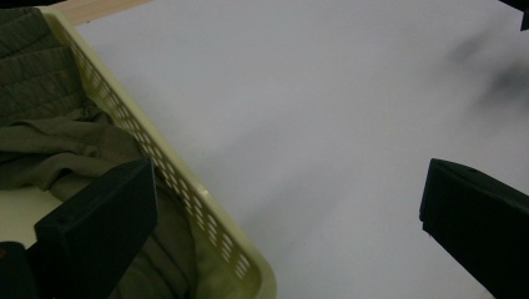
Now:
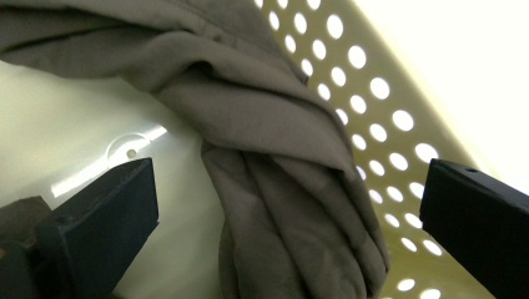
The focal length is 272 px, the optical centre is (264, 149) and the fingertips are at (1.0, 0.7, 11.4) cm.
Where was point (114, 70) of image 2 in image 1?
[25, 181]
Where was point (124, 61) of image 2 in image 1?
[28, 175]
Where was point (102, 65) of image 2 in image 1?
[18, 179]
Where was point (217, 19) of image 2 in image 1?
[94, 141]
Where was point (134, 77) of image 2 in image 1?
[38, 184]
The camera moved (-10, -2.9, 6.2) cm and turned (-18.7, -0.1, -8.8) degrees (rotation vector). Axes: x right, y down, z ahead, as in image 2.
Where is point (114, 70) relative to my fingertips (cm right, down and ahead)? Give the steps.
Match in image 1: (25, 181)
Lens distortion: small
Without the rotation = (25, 181) rotated by (18.7, 0.1, 8.8) degrees = (22, 53)
Disparity in x = 22 − 114 = -92 px
Pixels from centre = 22 − 264 = -242 px
Depth = (focal length × move right − pixels from centre × move ahead) ÷ disparity = (272 × (-10) − (-242) × 6.2) ÷ (-92) = (-2720 − (-1500.4)) ÷ (-92) = -1219.6 ÷ (-92) = 13.3 cm
Right of the camera = (x − centre x) × depth ÷ focal length = (114 − 264) × 13.3 ÷ 272 = -7.3 cm
Down from the camera = (y − centre y) × depth ÷ focal length = (70 − 149) × 13.3 ÷ 272 = -3.9 cm
Offset = (right, down, depth) − fingertips = (-7.3, -3.9, 13.3) − (1.0, 0.7, 11.4) = (-8.3, -4.6, 1.9) cm
Between the fingers? no
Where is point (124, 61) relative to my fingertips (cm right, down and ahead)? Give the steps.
Match in image 1: (28, 175)
Lens distortion: small
Without the rotation = (28, 175) rotated by (18.7, 0.1, 8.8) degrees = (24, 47)
Disparity in x = 24 − 124 = -100 px
Pixels from centre = 24 − 264 = -240 px
Depth = (focal length × move right − pixels from centre × move ahead) ÷ disparity = (272 × (-10) − (-240) × 6.2) ÷ (-100) = (-2720 − (-1488)) ÷ (-100) = -1232 ÷ (-100) = 12.3 cm
Right of the camera = (x − centre x) × depth ÷ focal length = (124 − 264) × 12.3 ÷ 272 = -6.3 cm
Down from the camera = (y − centre y) × depth ÷ focal length = (61 − 149) × 12.3 ÷ 272 = -4.0 cm
Offset = (right, down, depth) − fingertips = (-6.3, -4.0, 12.3) − (1.0, 0.7, 11.4) = (-7.3, -4.7, 0.9) cm
Between the fingers? no
